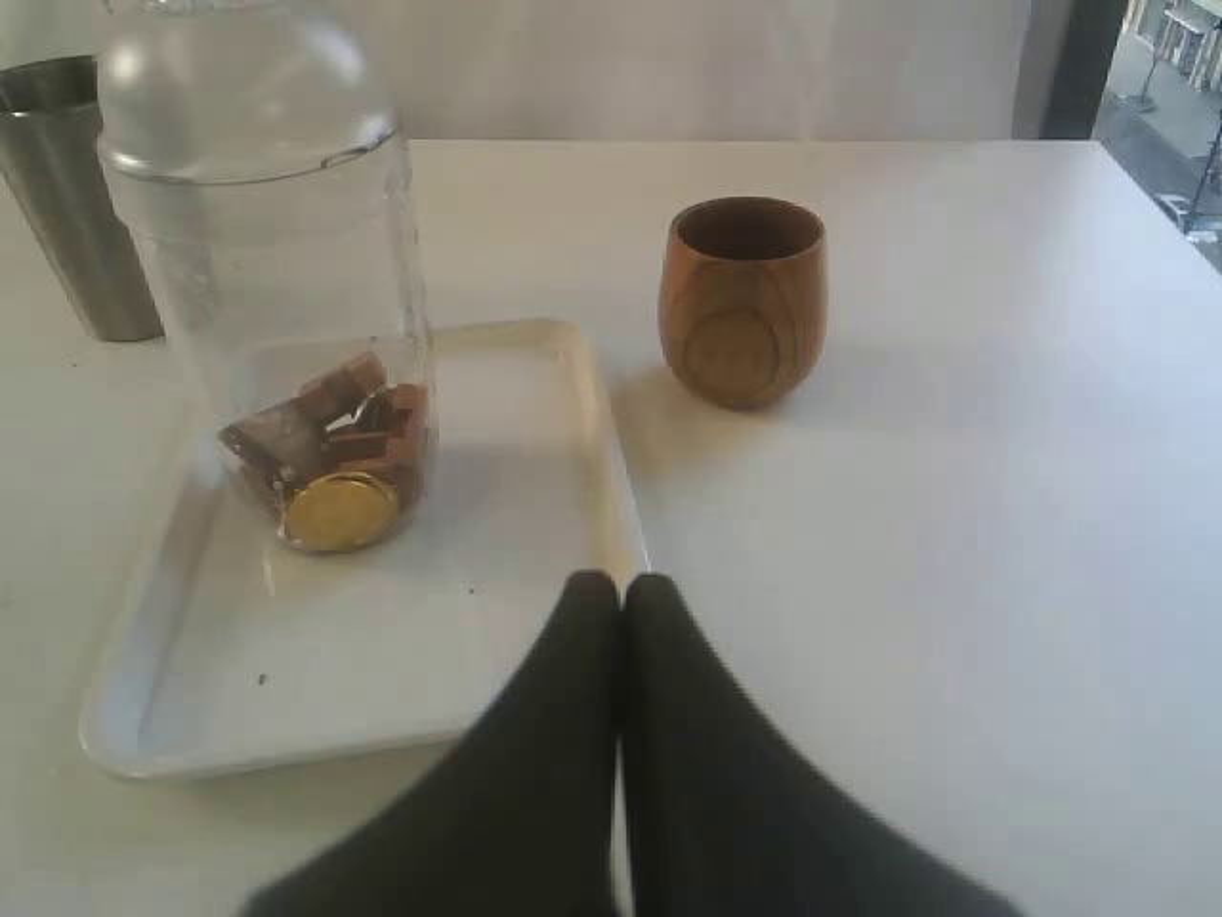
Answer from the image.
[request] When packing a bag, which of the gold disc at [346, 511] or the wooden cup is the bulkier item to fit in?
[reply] the wooden cup
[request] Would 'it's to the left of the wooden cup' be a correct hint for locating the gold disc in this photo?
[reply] yes
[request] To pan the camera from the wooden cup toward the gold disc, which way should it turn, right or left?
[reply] left
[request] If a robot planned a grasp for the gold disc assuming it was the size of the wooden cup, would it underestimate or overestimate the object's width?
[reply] overestimate
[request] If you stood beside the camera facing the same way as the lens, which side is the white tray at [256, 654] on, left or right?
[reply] left
